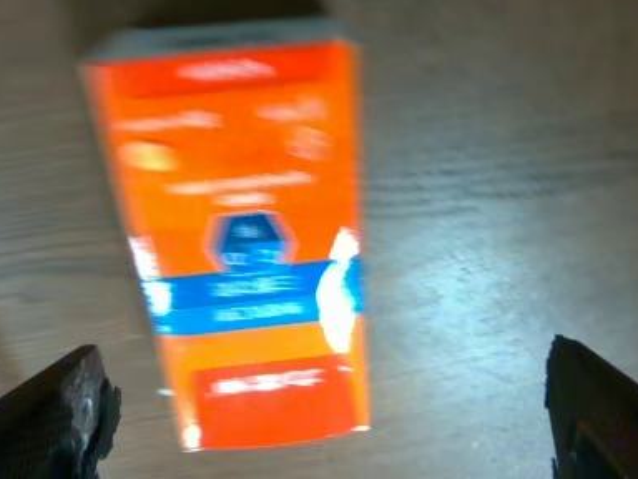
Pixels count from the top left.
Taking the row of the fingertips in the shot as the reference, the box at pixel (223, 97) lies above it.
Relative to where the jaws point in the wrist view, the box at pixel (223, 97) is 0.031 m up.
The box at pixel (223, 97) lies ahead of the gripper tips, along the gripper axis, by 0.066 m.
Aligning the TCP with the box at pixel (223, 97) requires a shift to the left.
